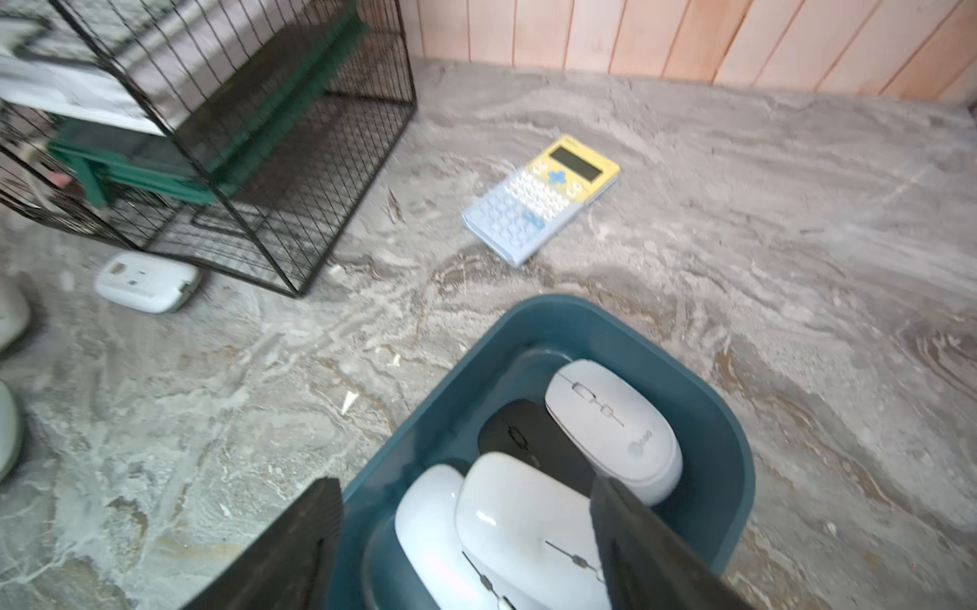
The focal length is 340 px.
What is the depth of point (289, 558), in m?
0.07
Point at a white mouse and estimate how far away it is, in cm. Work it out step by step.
Position in the image: (605, 416)
Opposite edges: (589, 460), (644, 397)
Apparent span = √((644 - 589)² + (460 - 397)²) = 84 px
True span ≈ 5.8 cm
Depth = focal length × true span / apparent span = 340 × 5.8 / 84 = 23.5 cm
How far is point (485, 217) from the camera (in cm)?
34.6
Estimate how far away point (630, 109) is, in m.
0.43
